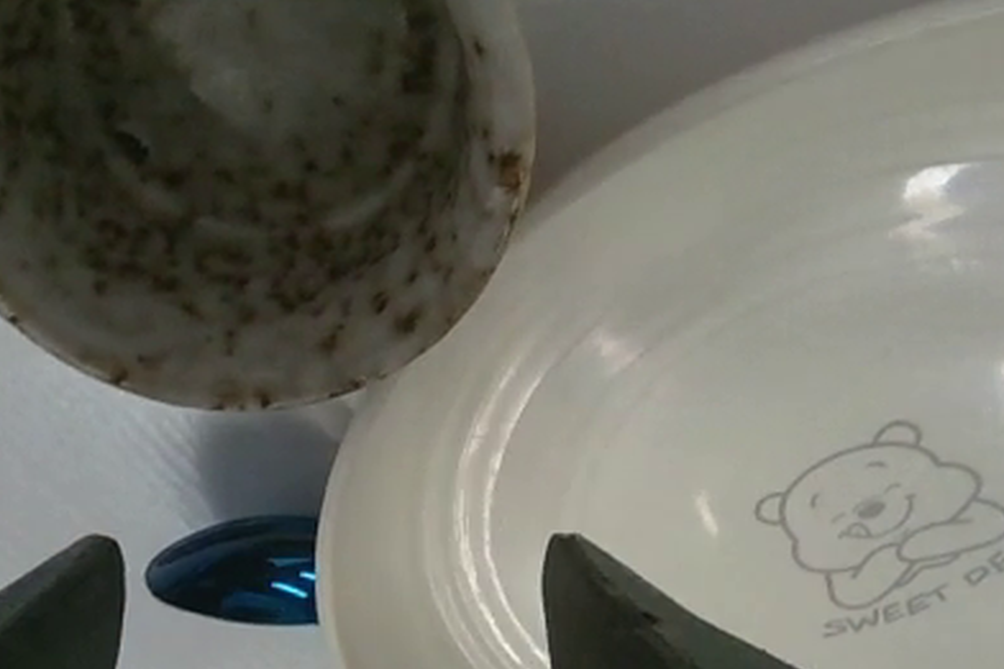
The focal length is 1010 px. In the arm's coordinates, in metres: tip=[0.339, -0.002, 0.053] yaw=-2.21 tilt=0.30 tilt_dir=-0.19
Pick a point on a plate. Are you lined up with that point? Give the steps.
Plate: at (825, 349)
Where the gripper would land: (353, 450)
Gap right in the image ≈ 0.074 m
Gap up in the image ≈ 0.021 m
Image right, in the arm's axes = (cos(yaw), sin(yaw)) = (cos(-2.21), sin(-2.21)) = (-0.597, -0.803)
Image up, in the arm's axes = (-sin(yaw), cos(yaw)) = (0.803, -0.597)
Move = gap right × image right + gap up × image up = 0.074 × (-0.597, -0.803) + 0.021 × (0.803, -0.597) = (-0.027, -0.072) m
Goal = tip + move = (0.339, -0.002) + (-0.027, -0.072) = (0.312, -0.074) m
Distance to move = √((-0.027)² + (-0.072)²) = 0.077 m
Lined up (within 0.02 m)? 0.077 ≥ 0.02, so no
